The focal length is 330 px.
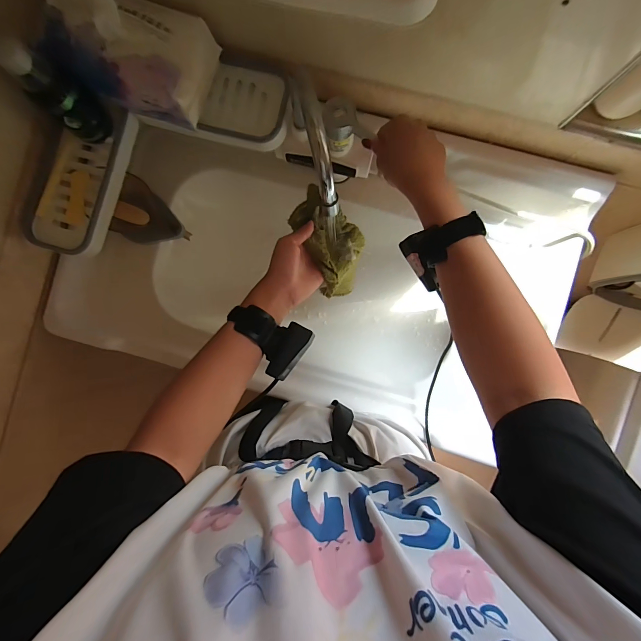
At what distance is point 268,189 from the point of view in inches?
26.03

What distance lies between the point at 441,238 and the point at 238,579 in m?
0.309

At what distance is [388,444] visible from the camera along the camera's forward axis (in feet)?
1.353

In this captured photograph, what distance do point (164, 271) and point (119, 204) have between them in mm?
124

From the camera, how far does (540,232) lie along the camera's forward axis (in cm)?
54.3

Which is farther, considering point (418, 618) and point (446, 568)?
point (446, 568)

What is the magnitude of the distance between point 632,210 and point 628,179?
0.170m

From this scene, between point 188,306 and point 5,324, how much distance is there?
0.258 m

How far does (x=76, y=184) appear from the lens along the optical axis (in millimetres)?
481

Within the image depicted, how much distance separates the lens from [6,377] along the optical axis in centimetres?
51.9

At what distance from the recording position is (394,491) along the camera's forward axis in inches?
12.59

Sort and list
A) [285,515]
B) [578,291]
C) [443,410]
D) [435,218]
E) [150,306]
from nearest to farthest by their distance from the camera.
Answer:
[285,515] < [435,218] < [443,410] < [150,306] < [578,291]

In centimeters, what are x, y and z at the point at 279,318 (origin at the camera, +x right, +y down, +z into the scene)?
(-5.1, -0.2, 41.3)

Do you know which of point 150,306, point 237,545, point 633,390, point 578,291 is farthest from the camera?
point 633,390

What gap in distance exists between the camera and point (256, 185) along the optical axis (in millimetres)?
647

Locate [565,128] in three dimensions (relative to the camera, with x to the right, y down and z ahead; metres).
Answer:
(0.307, -0.241, 0.421)

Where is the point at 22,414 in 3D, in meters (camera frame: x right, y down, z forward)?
(-0.502, 0.159, 0.563)

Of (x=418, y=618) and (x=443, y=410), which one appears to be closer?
(x=418, y=618)

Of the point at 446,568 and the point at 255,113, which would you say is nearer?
the point at 446,568

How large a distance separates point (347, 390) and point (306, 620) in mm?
399

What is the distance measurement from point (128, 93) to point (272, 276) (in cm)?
28.2

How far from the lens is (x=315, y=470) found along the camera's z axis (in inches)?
12.56

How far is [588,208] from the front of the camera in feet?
1.630
